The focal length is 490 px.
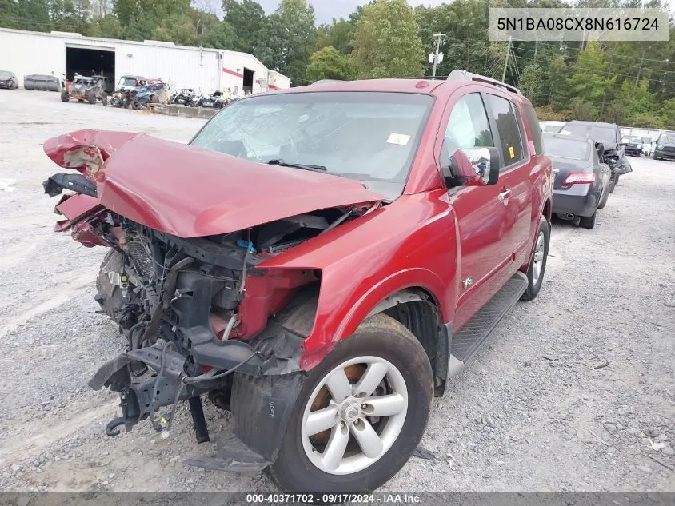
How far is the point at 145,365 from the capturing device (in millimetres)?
2128

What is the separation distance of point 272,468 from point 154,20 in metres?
88.9

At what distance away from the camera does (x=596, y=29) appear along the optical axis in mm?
63784

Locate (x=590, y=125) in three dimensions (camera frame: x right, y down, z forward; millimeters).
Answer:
(7296, -3688, 14158)

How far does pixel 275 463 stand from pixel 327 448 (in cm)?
28

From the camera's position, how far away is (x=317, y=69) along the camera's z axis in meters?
68.3

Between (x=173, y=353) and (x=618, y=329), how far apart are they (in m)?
4.10

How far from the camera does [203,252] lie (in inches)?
80.8

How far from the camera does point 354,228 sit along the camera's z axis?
7.25 feet

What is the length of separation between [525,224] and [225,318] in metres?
2.92

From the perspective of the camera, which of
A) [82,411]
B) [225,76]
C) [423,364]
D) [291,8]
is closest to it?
[423,364]

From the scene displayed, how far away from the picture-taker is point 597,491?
8.38 ft

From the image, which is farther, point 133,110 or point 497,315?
point 133,110

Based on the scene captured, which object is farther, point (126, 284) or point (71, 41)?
point (71, 41)

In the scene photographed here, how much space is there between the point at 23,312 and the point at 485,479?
12.2 feet

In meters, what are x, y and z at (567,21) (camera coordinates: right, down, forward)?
(26.61, -26.84, 56.85)

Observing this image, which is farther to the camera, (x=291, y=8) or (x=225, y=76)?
(x=291, y=8)

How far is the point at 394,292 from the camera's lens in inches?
91.7

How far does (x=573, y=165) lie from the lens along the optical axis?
8481 millimetres

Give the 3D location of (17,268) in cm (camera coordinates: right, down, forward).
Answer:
(-322, 15, 496)

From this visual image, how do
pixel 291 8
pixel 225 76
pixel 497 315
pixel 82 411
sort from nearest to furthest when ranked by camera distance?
pixel 82 411 → pixel 497 315 → pixel 225 76 → pixel 291 8

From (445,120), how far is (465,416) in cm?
184

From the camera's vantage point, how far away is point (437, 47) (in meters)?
46.5
